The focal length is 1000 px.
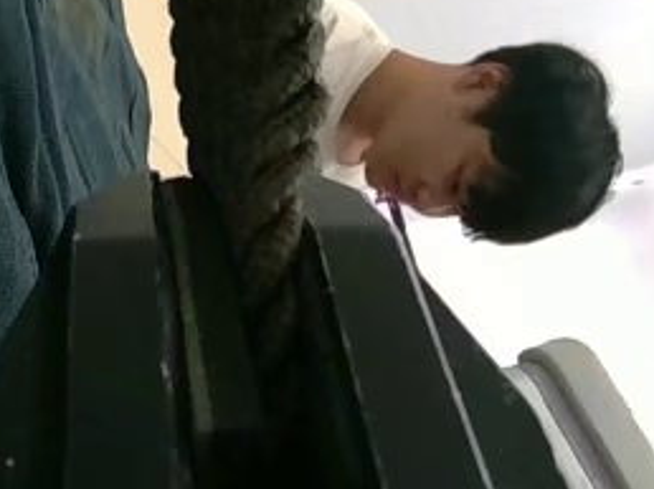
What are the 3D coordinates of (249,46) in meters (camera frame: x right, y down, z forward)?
(-0.006, -0.015, 0.075)

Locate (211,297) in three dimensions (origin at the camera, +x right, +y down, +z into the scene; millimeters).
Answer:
(-8, 4, 70)

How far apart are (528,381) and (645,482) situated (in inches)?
1.17

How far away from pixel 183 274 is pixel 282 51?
1.8 cm

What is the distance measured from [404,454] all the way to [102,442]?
0.058 ft

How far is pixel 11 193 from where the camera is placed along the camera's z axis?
257 millimetres

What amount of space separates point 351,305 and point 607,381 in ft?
0.577

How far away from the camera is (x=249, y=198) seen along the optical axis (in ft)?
0.242

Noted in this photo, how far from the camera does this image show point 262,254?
0.073 m

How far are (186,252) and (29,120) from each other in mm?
227

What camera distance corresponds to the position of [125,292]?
0.067 meters

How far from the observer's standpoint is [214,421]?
6.4 centimetres

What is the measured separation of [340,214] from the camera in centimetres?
7.5

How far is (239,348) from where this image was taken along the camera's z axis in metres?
0.068

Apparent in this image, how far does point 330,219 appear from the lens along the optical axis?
0.075 meters

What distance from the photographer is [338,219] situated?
2.95 inches

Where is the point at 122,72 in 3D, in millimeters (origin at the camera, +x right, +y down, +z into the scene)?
(-106, -90, 509)
